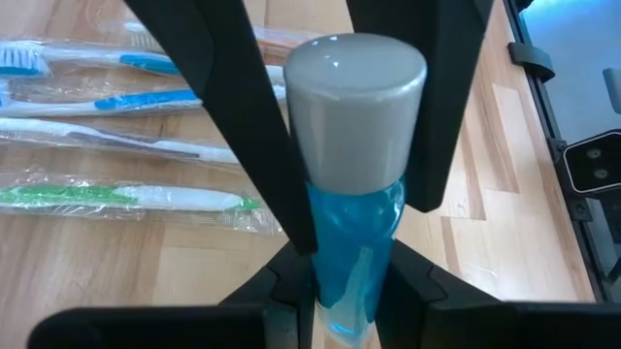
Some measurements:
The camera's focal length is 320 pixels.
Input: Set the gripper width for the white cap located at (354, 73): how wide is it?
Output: 2.0 centimeters.
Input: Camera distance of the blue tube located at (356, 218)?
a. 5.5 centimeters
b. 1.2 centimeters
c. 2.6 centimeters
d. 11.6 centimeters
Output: a
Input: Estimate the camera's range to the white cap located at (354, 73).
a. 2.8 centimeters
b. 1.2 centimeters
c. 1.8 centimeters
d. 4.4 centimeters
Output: d
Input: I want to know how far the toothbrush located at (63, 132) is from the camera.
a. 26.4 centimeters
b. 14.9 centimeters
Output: b
